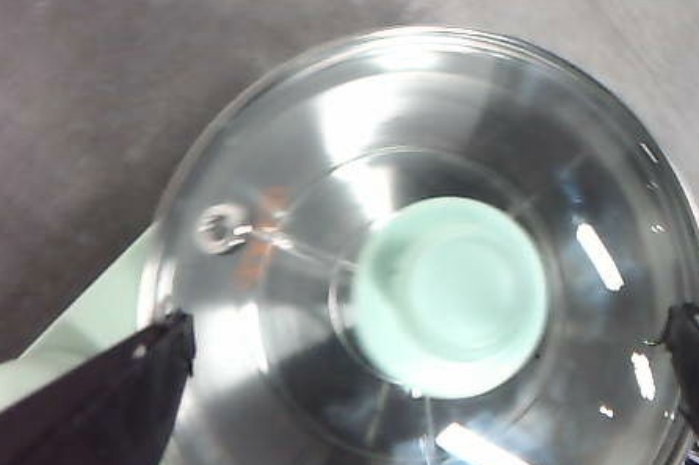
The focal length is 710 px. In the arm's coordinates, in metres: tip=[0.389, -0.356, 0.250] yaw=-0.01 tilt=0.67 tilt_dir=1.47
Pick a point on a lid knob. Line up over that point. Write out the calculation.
Lid knob: at (449, 296)
Going straight down, the gripper lands at: (427, 340)
Offset right in the picture ≈ 0.004 m
Offset up in the picture ≈ 0.009 m
Picture right, in the arm's axes = (cos(yaw), sin(yaw)) = (cos(-0.01), sin(-0.01)) = (1.000, -0.010)
Picture up, in the arm's axes = (-sin(yaw), cos(yaw)) = (0.010, 1.000)
Move = offset right × picture right + offset up × picture up = 0.004 × (1.000, -0.010) + 0.009 × (0.010, 1.000) = (0.004, 0.009) m
Goal = tip + move = (0.389, -0.356) + (0.004, 0.009) = (0.393, -0.347) m
Distance to move = √(0.004² + 0.009²) = 0.010 m
Lined up before the move (within 0.02 m)? 0.010 < 0.02, so yes
